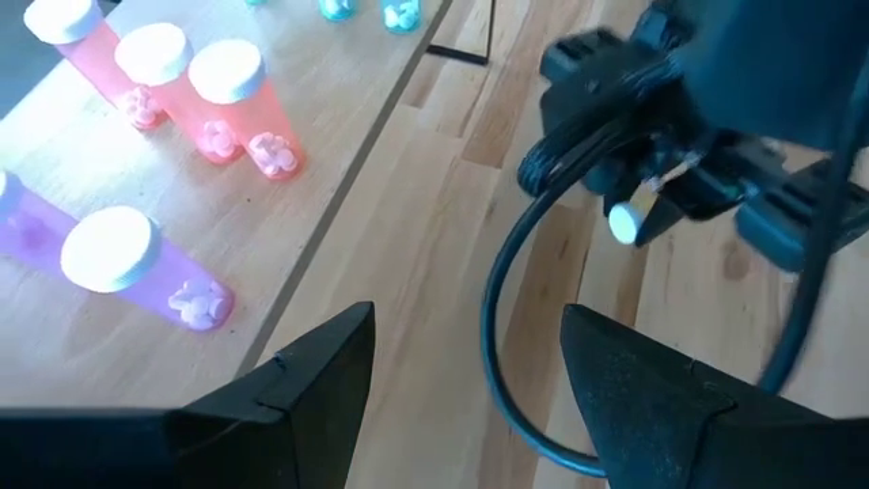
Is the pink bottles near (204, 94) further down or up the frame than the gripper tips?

up

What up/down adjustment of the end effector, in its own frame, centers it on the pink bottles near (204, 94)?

0.054 m up

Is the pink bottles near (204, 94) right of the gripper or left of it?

left

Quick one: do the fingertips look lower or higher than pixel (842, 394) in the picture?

higher

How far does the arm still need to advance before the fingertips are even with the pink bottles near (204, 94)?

0.074 m

